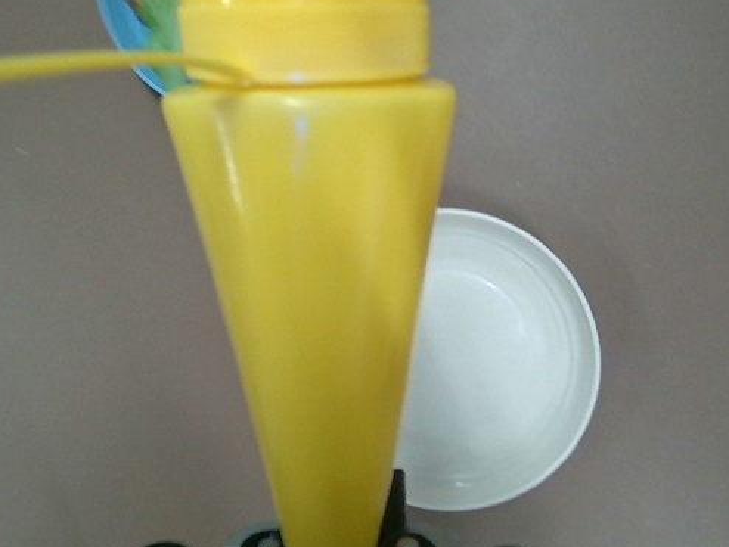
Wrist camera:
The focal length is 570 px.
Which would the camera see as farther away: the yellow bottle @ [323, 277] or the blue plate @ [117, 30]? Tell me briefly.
the blue plate
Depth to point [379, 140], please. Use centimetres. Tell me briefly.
8.4 centimetres or so.
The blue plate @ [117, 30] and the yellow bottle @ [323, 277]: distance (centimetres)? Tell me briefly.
Straight line: 36.3 centimetres.
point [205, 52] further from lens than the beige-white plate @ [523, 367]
No
